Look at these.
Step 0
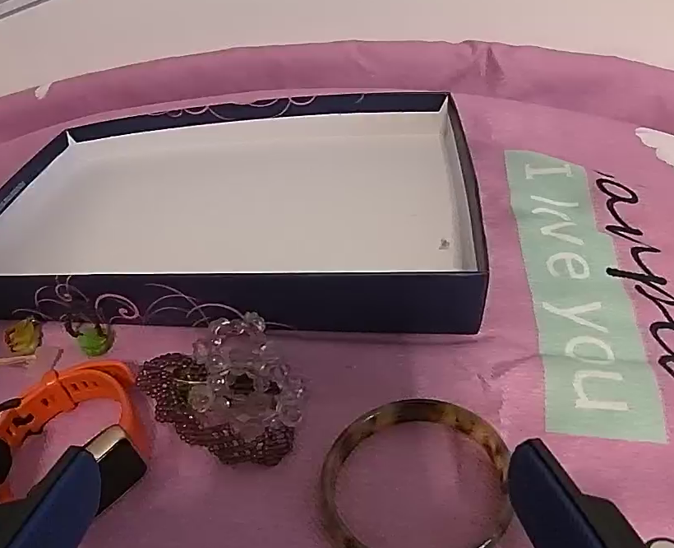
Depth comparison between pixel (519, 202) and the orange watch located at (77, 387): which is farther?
pixel (519, 202)
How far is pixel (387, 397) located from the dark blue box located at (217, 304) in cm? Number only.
7.5
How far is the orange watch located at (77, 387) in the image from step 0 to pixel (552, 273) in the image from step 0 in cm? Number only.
21.1
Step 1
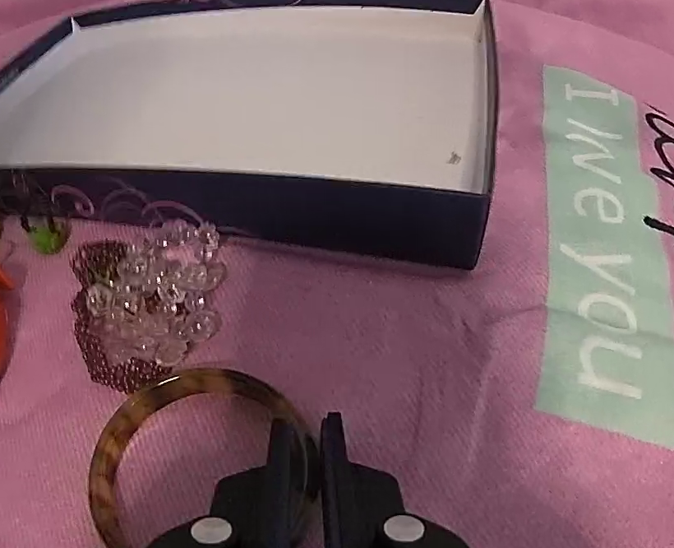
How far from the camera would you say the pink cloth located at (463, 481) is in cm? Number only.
11.5
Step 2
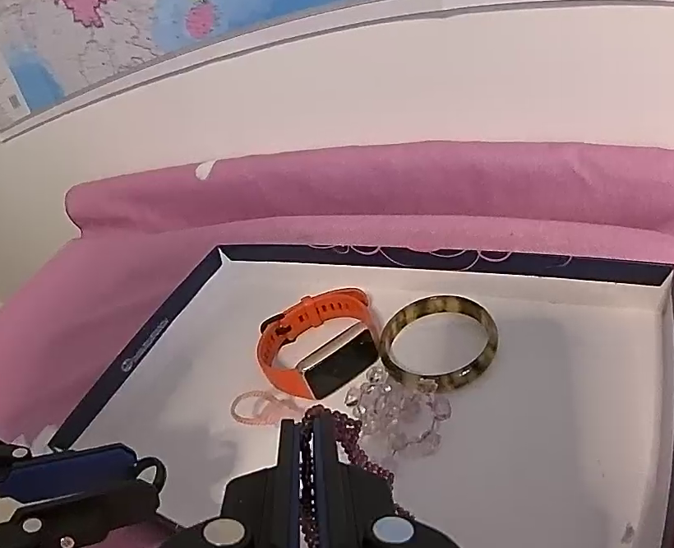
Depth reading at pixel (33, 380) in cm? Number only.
34.4
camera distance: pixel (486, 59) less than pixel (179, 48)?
yes
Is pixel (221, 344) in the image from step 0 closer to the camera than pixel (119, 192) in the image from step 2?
yes
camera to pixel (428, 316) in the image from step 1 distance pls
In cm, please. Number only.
14.7
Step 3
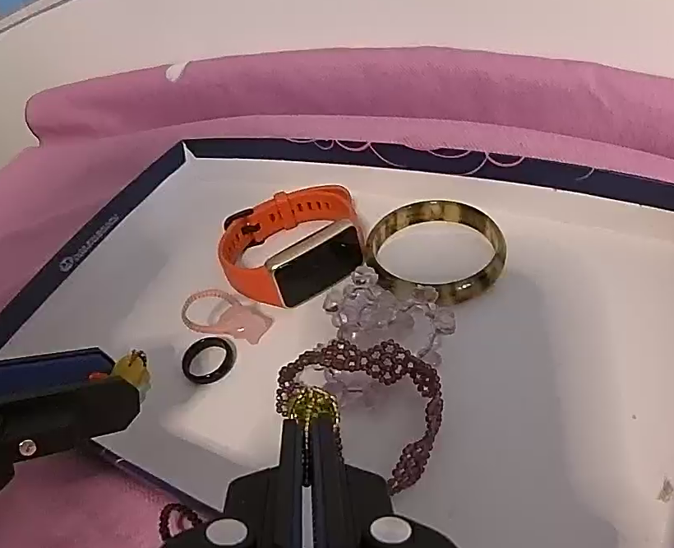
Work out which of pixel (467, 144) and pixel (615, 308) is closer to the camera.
pixel (615, 308)
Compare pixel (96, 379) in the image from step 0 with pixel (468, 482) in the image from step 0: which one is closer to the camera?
pixel (468, 482) in the image from step 0
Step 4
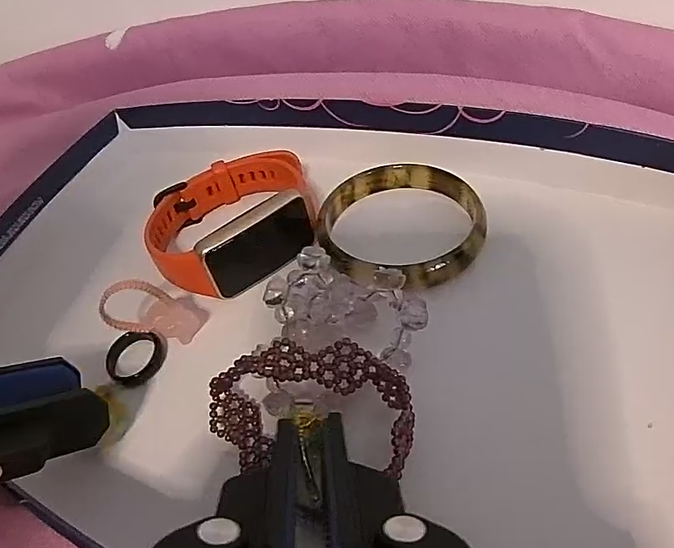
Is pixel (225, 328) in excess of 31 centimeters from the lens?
no
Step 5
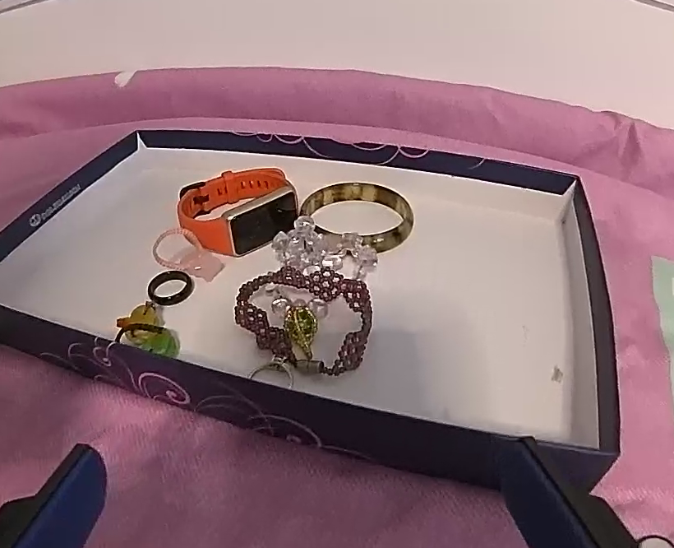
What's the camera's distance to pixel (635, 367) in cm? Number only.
19.0
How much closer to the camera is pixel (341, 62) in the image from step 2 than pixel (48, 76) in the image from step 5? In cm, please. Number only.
12.1
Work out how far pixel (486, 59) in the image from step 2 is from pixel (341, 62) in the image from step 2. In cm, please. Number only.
10.6
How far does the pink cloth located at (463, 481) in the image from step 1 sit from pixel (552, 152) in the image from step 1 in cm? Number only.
14.4
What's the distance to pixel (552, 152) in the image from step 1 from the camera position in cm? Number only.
19.6
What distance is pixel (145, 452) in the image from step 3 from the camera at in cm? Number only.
17.1
